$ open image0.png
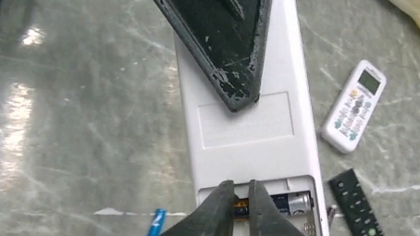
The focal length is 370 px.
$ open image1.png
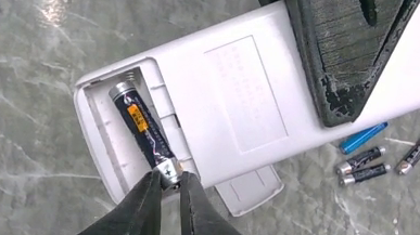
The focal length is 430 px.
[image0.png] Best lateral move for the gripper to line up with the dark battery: right.
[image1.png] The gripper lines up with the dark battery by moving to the left.
